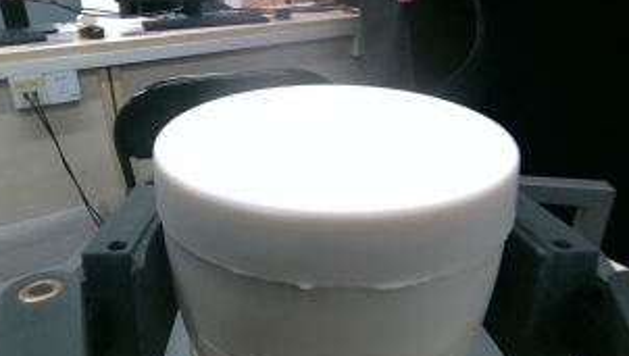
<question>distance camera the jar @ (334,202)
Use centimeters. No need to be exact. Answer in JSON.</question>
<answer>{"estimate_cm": 6}</answer>
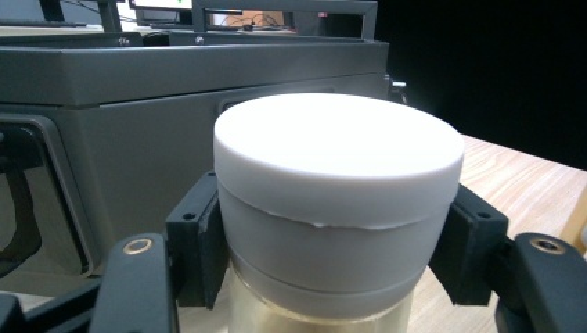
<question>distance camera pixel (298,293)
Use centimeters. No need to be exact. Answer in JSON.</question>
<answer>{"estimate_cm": 7}</answer>
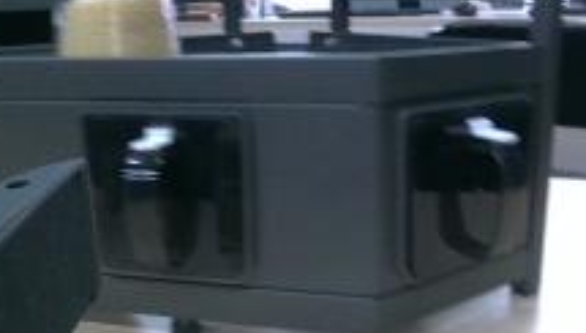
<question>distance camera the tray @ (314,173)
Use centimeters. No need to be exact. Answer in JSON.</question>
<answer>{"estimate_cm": 26}</answer>
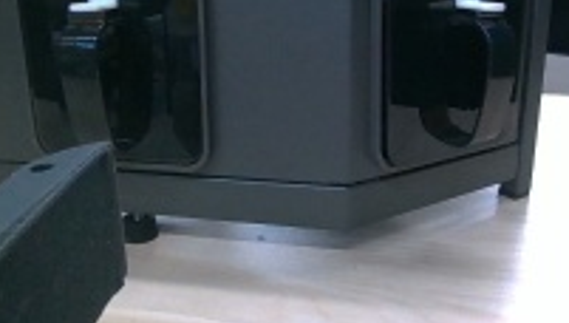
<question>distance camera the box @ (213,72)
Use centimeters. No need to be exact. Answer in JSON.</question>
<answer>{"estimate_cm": 25}</answer>
